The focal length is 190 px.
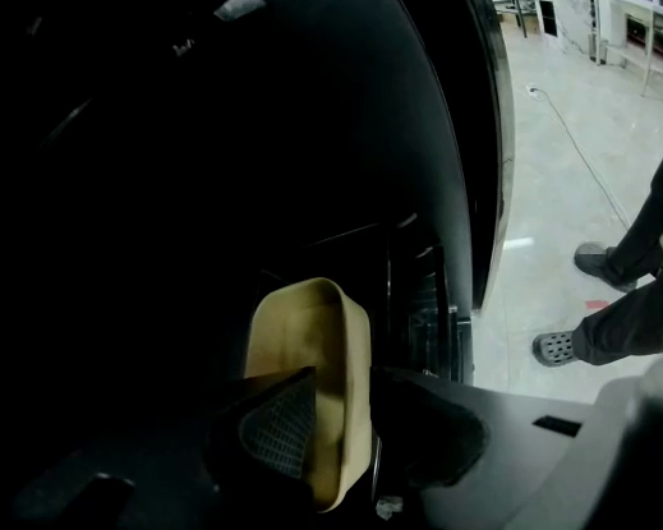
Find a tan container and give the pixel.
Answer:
(308, 356)

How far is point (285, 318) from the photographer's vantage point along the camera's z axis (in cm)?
14.9

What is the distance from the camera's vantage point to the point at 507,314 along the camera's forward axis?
1.838 feet

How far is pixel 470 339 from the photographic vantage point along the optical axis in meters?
0.568

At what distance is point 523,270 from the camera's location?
58.0 centimetres

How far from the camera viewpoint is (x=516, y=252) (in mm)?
620

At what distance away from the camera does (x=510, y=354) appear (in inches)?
19.63
